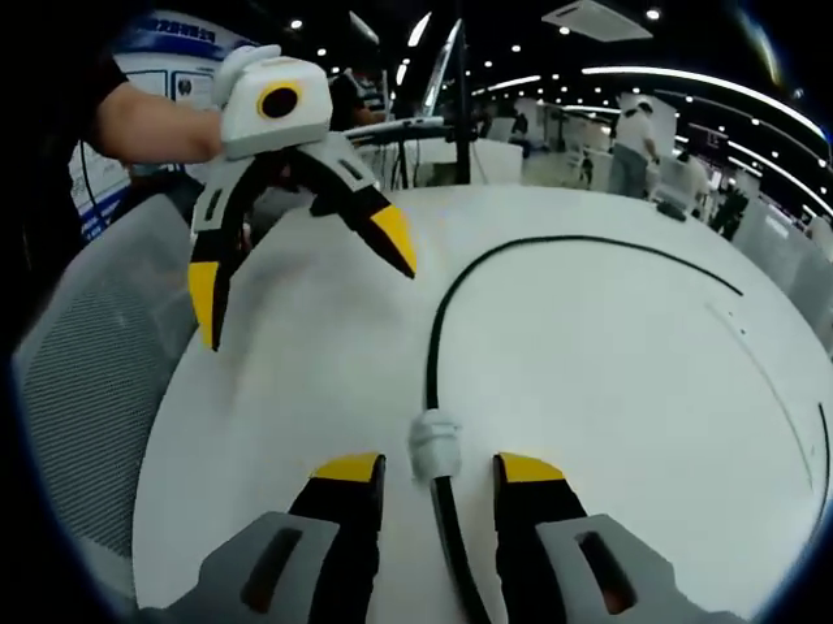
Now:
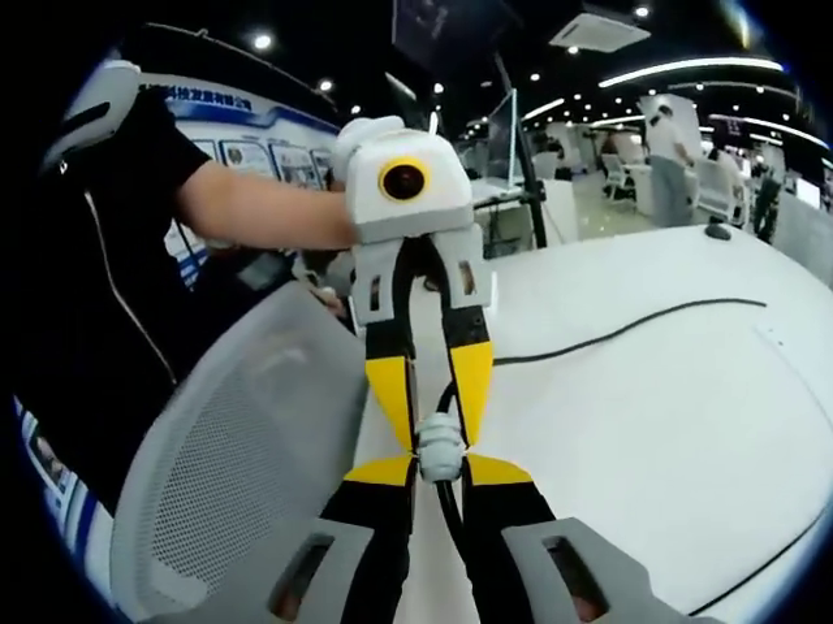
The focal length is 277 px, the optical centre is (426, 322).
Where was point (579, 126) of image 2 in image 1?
[550, 106]
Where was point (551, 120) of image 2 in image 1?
[522, 94]
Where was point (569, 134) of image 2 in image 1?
[537, 112]
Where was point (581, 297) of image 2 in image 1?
[480, 230]
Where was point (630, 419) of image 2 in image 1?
[504, 384]
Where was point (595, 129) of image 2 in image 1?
[566, 112]
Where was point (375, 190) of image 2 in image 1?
moved
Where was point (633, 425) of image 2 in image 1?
[507, 395]
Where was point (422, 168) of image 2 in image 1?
moved
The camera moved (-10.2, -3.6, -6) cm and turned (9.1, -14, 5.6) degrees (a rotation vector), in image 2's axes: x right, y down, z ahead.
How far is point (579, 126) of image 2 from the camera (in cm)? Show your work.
Same point in image 1: (550, 106)
Lens distortion: too large to triangulate
Depth by eye ~ 396.7 cm
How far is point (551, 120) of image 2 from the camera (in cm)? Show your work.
Same point in image 1: (522, 94)
Lens distortion: too large to triangulate
Depth by eye ~ 413.6 cm
